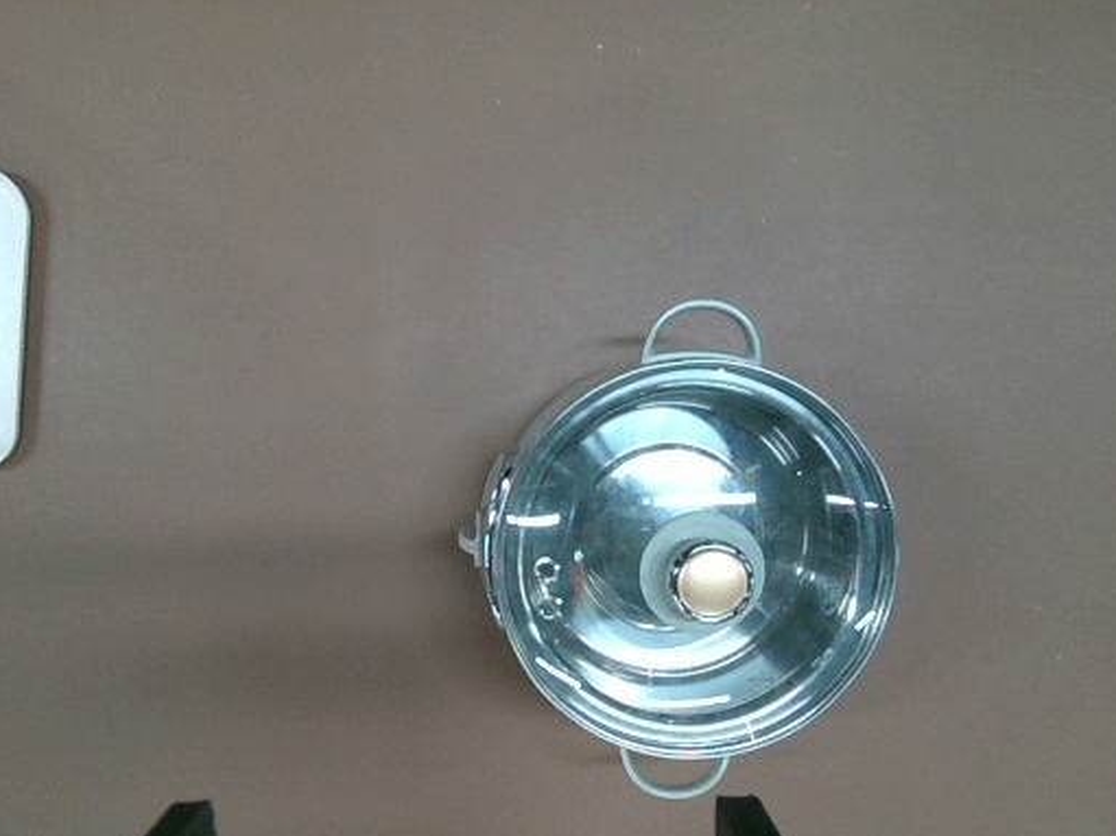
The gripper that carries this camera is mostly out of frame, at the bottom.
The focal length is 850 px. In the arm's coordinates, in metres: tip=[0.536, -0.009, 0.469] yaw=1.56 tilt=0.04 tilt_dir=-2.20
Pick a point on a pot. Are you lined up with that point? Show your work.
Pot: at (680, 544)
Going straight down, the gripper lands at: (518, 549)
Error right in the picture ≈ 0.089 m
Error up in the picture ≈ 0.010 m
Picture right, in the arm's axes = (cos(yaw), sin(yaw)) = (cos(1.56), sin(1.56)) = (0.011, 1.000)
Picture up, in the arm's axes = (-sin(yaw), cos(yaw)) = (-1.000, 0.011)
Move = error right · picture right + error up · picture up = 0.089 · (0.011, 1.000) + 0.010 · (-1.000, 0.011) = (-0.009, 0.089) m
New position = tip + move = (0.536, -0.009) + (-0.009, 0.089) = (0.527, 0.080) m
Length of the move = √((-0.009)² + 0.089²) = 0.089 m
Lined up (within 0.02 m)? 0.089 ≥ 0.02, so no
